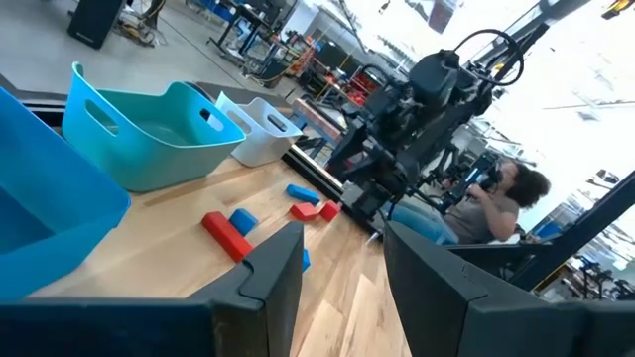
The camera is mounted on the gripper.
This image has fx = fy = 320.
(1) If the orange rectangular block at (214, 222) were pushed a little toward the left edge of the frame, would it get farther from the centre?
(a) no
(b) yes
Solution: (b) yes
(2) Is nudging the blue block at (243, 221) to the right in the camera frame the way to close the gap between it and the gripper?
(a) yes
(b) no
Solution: (a) yes
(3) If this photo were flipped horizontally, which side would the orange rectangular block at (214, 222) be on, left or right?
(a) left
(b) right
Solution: (b) right
